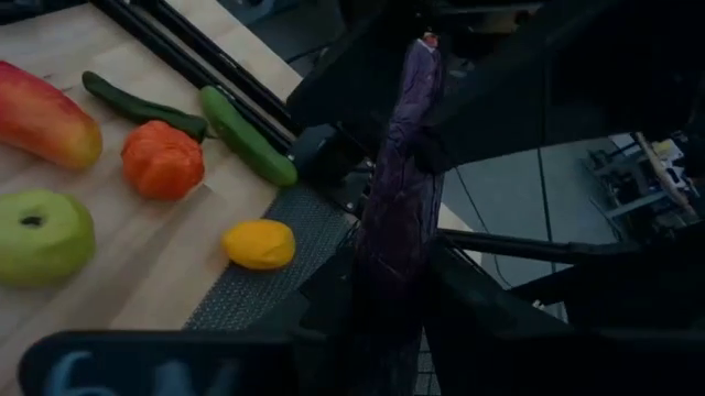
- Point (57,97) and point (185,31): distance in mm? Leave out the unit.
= 237
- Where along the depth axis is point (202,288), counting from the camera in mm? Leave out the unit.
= 357
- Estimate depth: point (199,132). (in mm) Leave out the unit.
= 408
